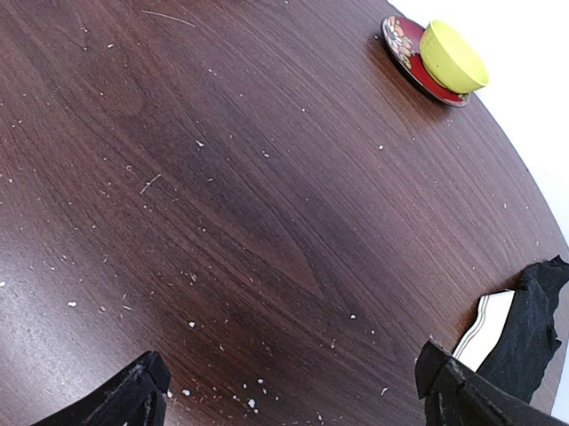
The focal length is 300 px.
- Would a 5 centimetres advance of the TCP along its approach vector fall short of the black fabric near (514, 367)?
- Yep
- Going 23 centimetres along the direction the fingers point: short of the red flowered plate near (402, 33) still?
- Yep
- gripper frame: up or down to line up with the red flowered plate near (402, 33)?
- Up
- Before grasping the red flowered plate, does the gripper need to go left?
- Nope
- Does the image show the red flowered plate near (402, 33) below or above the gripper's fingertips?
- Above
